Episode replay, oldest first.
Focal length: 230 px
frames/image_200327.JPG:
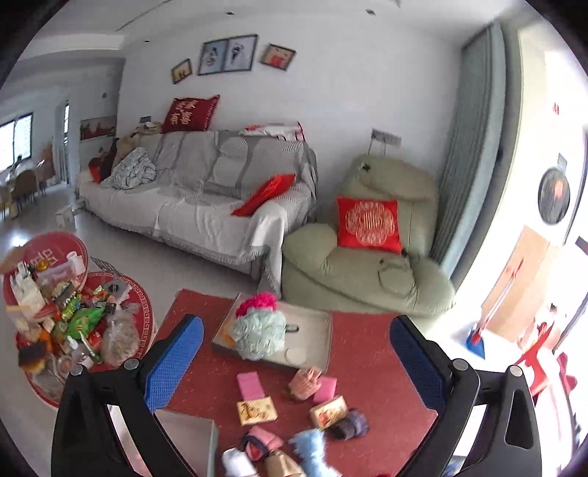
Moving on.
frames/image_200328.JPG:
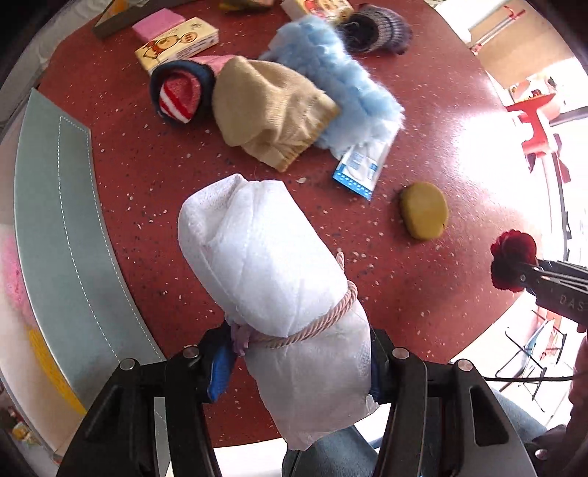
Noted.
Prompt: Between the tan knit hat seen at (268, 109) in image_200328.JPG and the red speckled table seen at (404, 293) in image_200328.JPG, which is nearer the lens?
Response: tan knit hat

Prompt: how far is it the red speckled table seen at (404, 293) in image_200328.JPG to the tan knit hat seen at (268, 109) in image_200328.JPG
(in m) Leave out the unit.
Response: 0.18

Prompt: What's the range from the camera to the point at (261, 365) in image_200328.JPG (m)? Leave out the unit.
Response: 0.09

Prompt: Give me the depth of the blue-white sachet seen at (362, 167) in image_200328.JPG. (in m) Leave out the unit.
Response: 0.17

